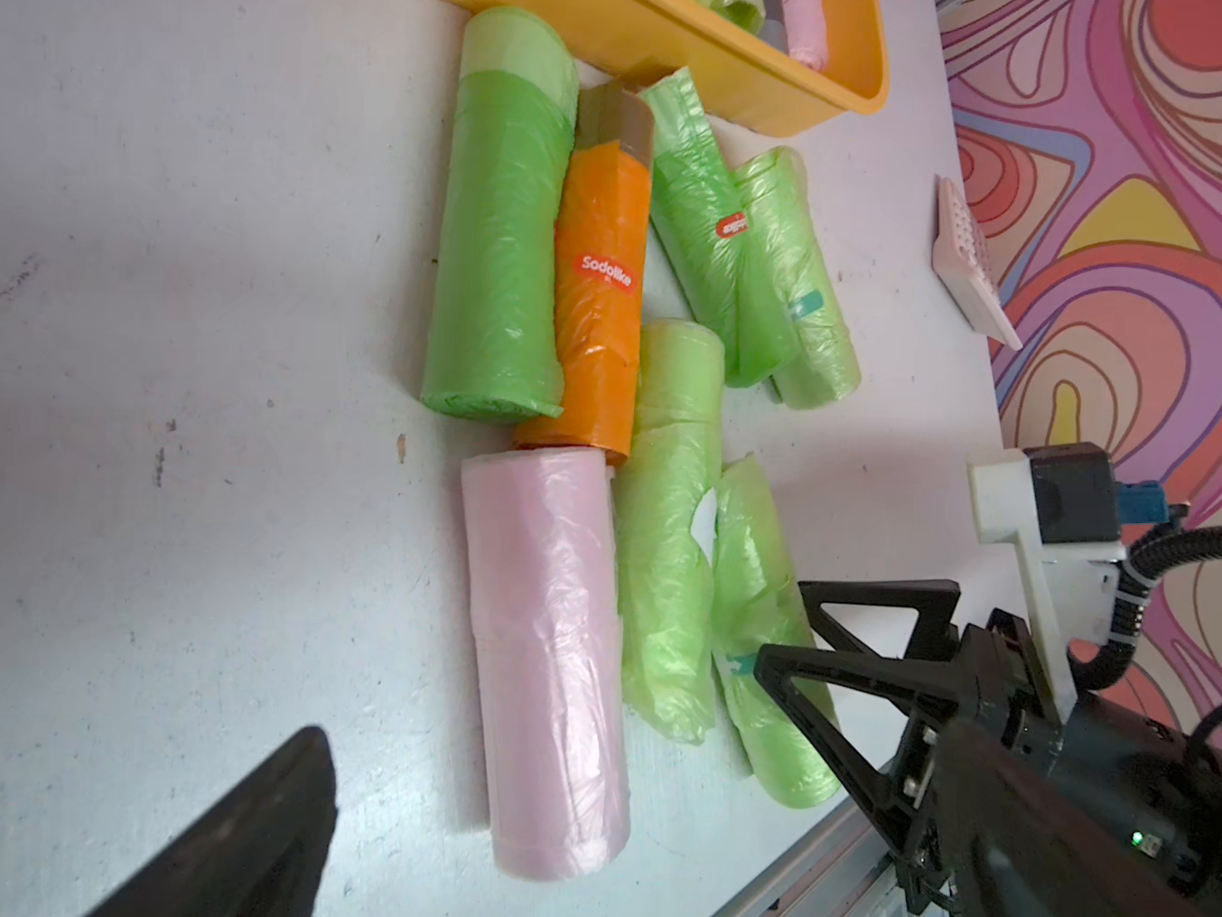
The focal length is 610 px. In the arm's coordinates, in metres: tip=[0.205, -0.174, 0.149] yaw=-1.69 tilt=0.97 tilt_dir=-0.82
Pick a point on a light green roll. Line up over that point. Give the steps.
Light green roll: at (760, 612)
Spot straight below the gripper: (330, 662)
Gap right in the picture ≈ 0.169 m
Gap up in the picture ≈ 0.008 m
Picture right, in the arm's axes = (cos(yaw), sin(yaw)) = (cos(-1.69), sin(-1.69)) = (-0.119, -0.993)
Picture up, in the arm's axes = (-sin(yaw), cos(yaw)) = (0.993, -0.119)
Move = gap right × picture right + gap up × picture up = 0.169 × (-0.119, -0.993) + 0.008 × (0.993, -0.119) = (-0.012, -0.169) m
New position = tip + move = (0.205, -0.174) + (-0.012, -0.169) = (0.193, -0.343) m
Distance to move = √((-0.012)² + (-0.169)²) = 0.169 m
Lined up to begin with (within 0.02 m)? 0.169 ≥ 0.02, so no
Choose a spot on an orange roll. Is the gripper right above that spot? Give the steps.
Orange roll: at (603, 209)
Spot straight below the gripper: (330, 662)
Gap right in the picture ≈ 0.074 m
Gap up in the picture ≈ 0.158 m
Picture right, in the arm's axes = (cos(yaw), sin(yaw)) = (cos(-1.69), sin(-1.69)) = (-0.119, -0.993)
Picture up, in the arm's axes = (-sin(yaw), cos(yaw)) = (0.993, -0.119)
Move = gap right × picture right + gap up × picture up = 0.074 × (-0.119, -0.993) + 0.158 × (0.993, -0.119) = (0.148, -0.092) m
New position = tip + move = (0.205, -0.174) + (0.148, -0.092) = (0.353, -0.266) m
Distance to move = √(0.148² + (-0.092)²) = 0.174 m
Lined up (within 0.02 m)? 0.174 ≥ 0.02, so no
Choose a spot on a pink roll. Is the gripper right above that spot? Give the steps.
Pink roll: at (537, 513)
Spot straight below the gripper: (330, 662)
Gap right in the picture ≈ 0.047 m
Gap up in the picture ≈ 0.044 m
Picture right, in the arm's axes = (cos(yaw), sin(yaw)) = (cos(-1.69), sin(-1.69)) = (-0.119, -0.993)
Picture up, in the arm's axes = (-sin(yaw), cos(yaw)) = (0.993, -0.119)
Move = gap right × picture right + gap up × picture up = 0.047 × (-0.119, -0.993) + 0.044 × (0.993, -0.119) = (0.038, -0.052) m
New position = tip + move = (0.205, -0.174) + (0.038, -0.052) = (0.243, -0.226) m
Distance to move = √(0.038² + (-0.052)²) = 0.064 m
Lined up (within 0.02 m)? 0.064 ≥ 0.02, so no
